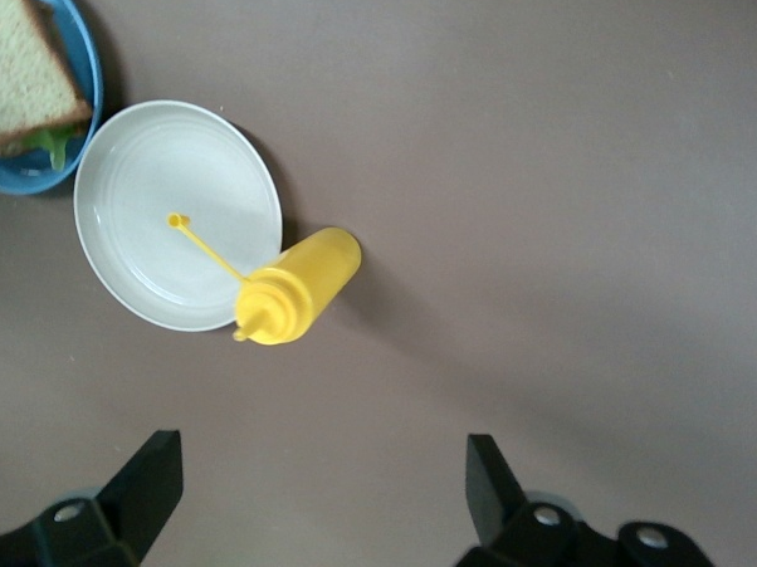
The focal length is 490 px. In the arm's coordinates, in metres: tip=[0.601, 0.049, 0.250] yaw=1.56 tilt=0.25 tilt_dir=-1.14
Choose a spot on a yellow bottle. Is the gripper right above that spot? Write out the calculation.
Yellow bottle: pixel (283, 296)
Spot straight below the gripper: (412, 273)
Gap right in the image ≈ -0.057 m
Gap up in the image ≈ 0.018 m, ignoring height (the point only appears below the landing spot because of the viewpoint)
Image right, in the arm's axes = (cos(yaw), sin(yaw)) = (cos(1.56), sin(1.56)) = (0.011, 1.000)
Image up, in the arm's axes = (-sin(yaw), cos(yaw)) = (-1.000, 0.011)
Move = gap right * image right + gap up * image up = -0.057 * (0.011, 1.000) + 0.018 * (-1.000, 0.011) = (-0.019, -0.057) m
Goal = tip + move = (0.601, 0.049) + (-0.019, -0.057) = (0.582, -0.008) m
Distance to move = sqrt((-0.019)^2 + (-0.057)^2) = 0.060 m
Lined up (within 0.02 m)? 0.060 >= 0.02, so no
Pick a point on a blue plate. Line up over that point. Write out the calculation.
Blue plate: pixel (25, 174)
Spot straight below the gripper: (412, 273)
Gap right in the image ≈ -0.362 m
Gap up in the image ≈ 0.084 m
Image right, in the arm's axes = (cos(yaw), sin(yaw)) = (cos(1.56), sin(1.56)) = (0.011, 1.000)
Image up, in the arm's axes = (-sin(yaw), cos(yaw)) = (-1.000, 0.011)
Move = gap right * image right + gap up * image up = -0.362 * (0.011, 1.000) + 0.084 * (-1.000, 0.011) = (-0.088, -0.361) m
Goal = tip + move = (0.601, 0.049) + (-0.088, -0.361) = (0.513, -0.312) m
Distance to move = sqrt((-0.088)^2 + (-0.361)^2) = 0.372 m
Already lined up (within 0.02 m)? 0.372 >= 0.02, so no
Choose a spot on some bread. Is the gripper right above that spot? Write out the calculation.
Bread: pixel (18, 89)
Spot straight below the gripper: (412, 273)
Gap right in the image ≈ -0.317 m
Gap up in the image ≈ 0.152 m
Image right, in the arm's axes = (cos(yaw), sin(yaw)) = (cos(1.56), sin(1.56)) = (0.011, 1.000)
Image up, in the arm's axes = (-sin(yaw), cos(yaw)) = (-1.000, 0.011)
Move = gap right * image right + gap up * image up = -0.317 * (0.011, 1.000) + 0.152 * (-1.000, 0.011) = (-0.155, -0.315) m
Goal = tip + move = (0.601, 0.049) + (-0.155, -0.315) = (0.446, -0.266) m
Distance to move = sqrt((-0.155)^2 + (-0.315)^2) = 0.351 m
Lined up (within 0.02 m)? 0.351 >= 0.02, so no
